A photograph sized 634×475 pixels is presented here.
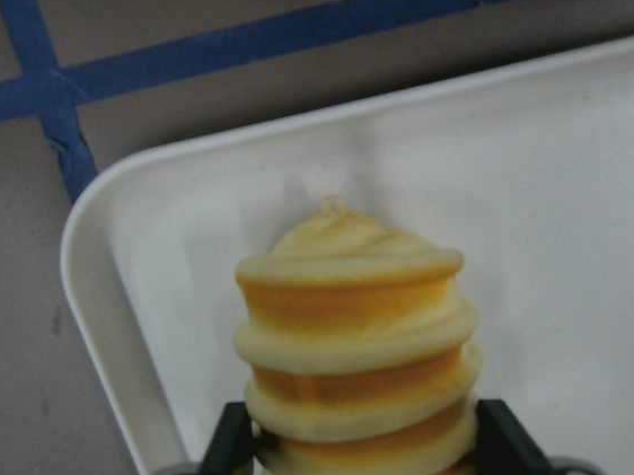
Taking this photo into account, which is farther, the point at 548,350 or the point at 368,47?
the point at 548,350

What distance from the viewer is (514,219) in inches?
6.00

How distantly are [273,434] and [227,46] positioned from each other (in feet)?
0.323

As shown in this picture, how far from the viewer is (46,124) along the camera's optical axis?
142mm

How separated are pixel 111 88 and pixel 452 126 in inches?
3.64

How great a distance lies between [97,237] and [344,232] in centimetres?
6.9

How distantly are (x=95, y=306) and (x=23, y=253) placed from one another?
27 millimetres

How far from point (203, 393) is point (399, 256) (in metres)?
0.082

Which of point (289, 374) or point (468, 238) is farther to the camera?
point (468, 238)

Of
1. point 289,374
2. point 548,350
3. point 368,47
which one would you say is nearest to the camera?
point 289,374

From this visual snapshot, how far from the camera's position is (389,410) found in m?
0.116

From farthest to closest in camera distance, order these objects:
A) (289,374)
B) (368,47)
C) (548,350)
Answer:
(548,350), (368,47), (289,374)

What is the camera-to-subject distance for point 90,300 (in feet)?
0.483

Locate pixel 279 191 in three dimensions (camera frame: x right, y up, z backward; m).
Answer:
(-0.011, 0.013, -0.147)

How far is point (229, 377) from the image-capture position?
0.164 meters

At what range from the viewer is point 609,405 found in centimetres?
17.3

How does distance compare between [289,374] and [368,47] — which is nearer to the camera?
[289,374]

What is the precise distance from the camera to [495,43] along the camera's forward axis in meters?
0.140

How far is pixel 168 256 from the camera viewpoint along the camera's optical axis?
151mm

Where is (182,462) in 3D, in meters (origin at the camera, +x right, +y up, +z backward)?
(-0.044, -0.073, -0.171)

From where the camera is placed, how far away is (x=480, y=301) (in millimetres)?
160

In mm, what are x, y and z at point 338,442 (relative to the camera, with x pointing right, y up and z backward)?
(5, -45, -116)

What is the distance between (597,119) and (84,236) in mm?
144
